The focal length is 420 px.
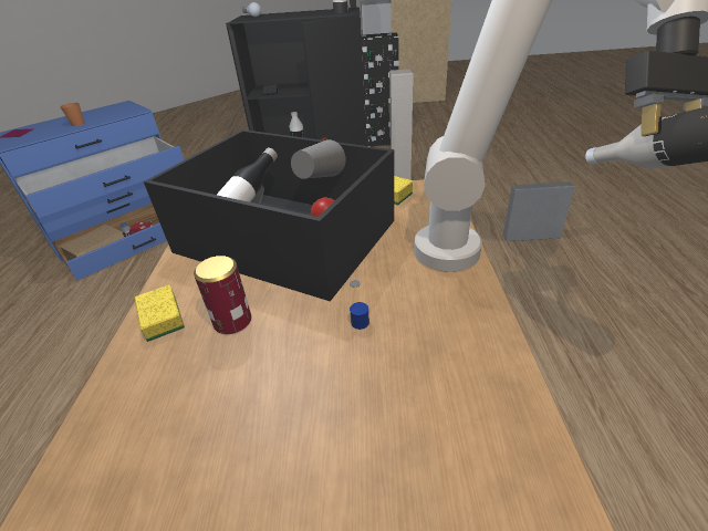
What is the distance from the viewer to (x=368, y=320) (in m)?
0.697

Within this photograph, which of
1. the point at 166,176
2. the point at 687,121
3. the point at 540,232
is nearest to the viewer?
the point at 687,121

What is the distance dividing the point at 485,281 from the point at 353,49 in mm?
1370

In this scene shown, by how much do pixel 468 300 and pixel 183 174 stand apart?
633 millimetres

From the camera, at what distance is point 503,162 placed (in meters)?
2.622

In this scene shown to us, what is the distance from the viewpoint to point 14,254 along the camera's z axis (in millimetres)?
2113

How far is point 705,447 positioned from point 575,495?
0.986 m

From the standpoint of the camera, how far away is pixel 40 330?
1.658 meters

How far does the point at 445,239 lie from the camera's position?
0.786m

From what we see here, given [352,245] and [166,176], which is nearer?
[352,245]

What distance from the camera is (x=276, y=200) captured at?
1.067 metres

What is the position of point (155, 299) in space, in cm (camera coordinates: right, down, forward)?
(-35.3, 6.0, 74.0)

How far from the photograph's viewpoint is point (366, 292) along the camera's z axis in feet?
2.516

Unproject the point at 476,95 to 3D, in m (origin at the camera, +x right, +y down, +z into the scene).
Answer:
(0.184, -0.255, 0.626)

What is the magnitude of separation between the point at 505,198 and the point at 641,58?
170.7 centimetres

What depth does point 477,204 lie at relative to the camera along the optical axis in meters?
2.229

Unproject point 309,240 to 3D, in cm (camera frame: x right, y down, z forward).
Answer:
(-7.4, -4.1, 68.7)

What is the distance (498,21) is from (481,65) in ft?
0.188

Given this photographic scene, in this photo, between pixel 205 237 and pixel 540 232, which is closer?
pixel 205 237

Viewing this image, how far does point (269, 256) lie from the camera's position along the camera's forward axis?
2.491 feet

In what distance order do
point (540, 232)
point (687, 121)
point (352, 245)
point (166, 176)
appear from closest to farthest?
point (687, 121) → point (352, 245) → point (166, 176) → point (540, 232)

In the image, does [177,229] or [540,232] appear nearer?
[177,229]

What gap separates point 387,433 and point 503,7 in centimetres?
58.5
